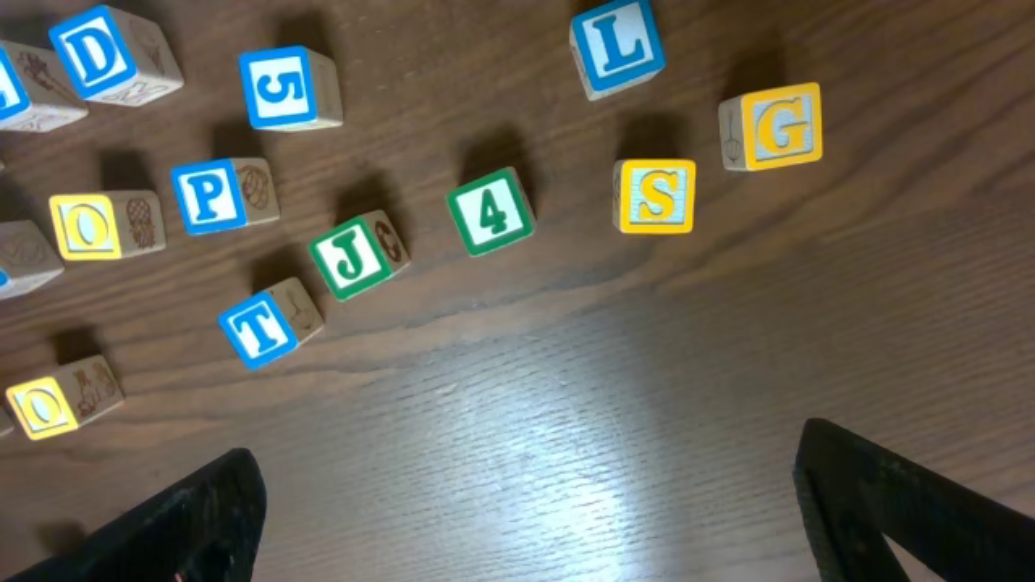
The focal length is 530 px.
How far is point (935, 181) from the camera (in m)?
0.233
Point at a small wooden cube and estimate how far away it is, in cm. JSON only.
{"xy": [62, 401], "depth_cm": 26.0}
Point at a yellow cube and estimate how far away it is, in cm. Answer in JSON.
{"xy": [778, 113], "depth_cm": 20.4}
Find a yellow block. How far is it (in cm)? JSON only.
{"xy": [81, 210], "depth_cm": 23.6}
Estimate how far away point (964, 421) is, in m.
0.258
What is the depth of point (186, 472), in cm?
30.0
